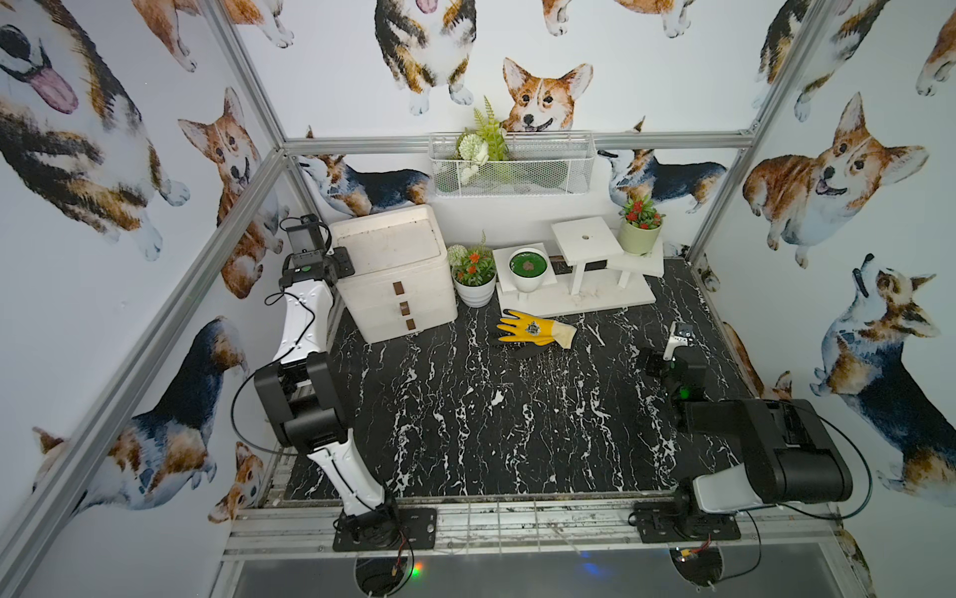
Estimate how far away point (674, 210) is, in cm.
111.8
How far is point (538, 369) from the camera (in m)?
0.988
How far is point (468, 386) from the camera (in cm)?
95.9
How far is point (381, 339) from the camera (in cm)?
104.6
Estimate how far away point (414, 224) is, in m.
1.010
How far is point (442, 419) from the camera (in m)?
0.902
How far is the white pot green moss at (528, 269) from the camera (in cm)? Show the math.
Actual span: about 11.6 cm
Edge pixels: (528, 246), (528, 292)
Span in the image = 292 - 246 = 46 px
Focal length: about 370 px
Distance = focal length * actual span / span in the image = 370 * 11.6 / 46 = 93.3 cm
